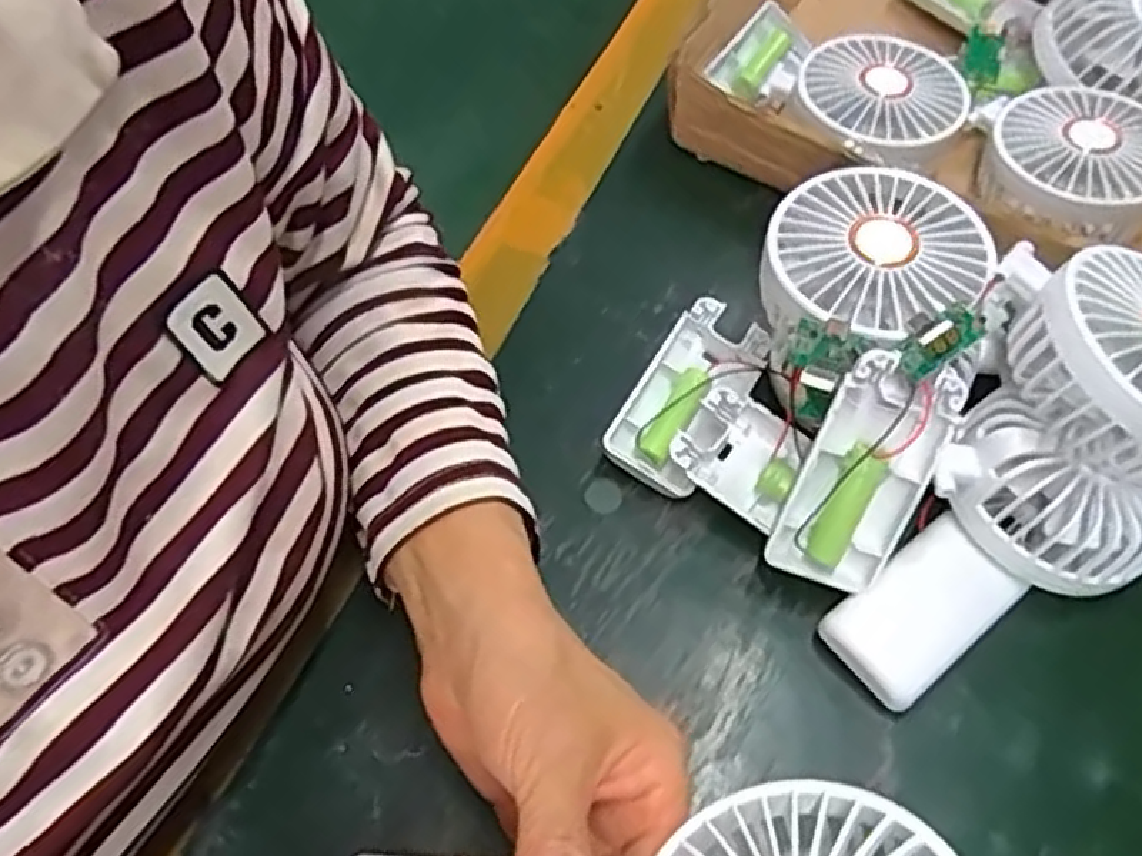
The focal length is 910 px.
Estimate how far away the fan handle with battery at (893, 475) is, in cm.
34.6
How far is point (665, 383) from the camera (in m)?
0.391
